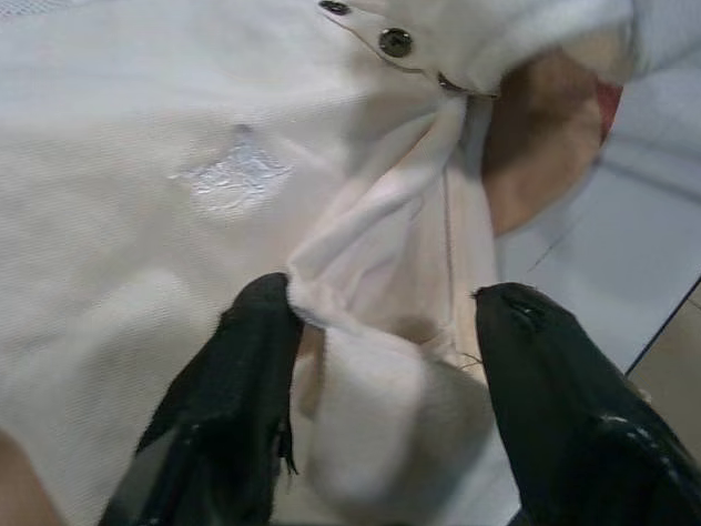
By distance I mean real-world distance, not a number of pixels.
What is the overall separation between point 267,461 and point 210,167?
7.2cm

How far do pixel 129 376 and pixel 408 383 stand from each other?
0.061m

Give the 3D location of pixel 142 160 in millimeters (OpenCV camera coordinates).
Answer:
(-49, -24, 106)

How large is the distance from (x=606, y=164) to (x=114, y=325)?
17.5 centimetres

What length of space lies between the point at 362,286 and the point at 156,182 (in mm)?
57

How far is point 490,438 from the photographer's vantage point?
0.296ft

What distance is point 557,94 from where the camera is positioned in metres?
0.167

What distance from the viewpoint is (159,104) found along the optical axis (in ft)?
0.376

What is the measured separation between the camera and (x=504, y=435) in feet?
0.257

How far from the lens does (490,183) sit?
0.156m

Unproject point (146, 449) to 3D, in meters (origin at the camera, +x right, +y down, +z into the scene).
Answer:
(-0.027, 0.025, 0.060)

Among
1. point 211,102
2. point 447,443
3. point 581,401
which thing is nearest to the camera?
point 581,401

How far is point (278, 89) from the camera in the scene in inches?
5.02

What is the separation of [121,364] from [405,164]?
3.64 inches

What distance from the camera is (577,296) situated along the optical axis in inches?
5.76

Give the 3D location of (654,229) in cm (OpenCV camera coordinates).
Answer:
(10.9, -1.2, 15.9)

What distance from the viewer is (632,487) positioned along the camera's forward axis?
0.059 meters

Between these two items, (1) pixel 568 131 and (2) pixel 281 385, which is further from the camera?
(1) pixel 568 131

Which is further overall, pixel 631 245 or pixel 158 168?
pixel 631 245

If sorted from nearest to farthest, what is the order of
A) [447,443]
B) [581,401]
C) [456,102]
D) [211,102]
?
[581,401]
[447,443]
[211,102]
[456,102]

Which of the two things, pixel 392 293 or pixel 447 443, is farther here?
pixel 392 293

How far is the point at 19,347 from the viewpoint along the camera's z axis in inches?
3.78
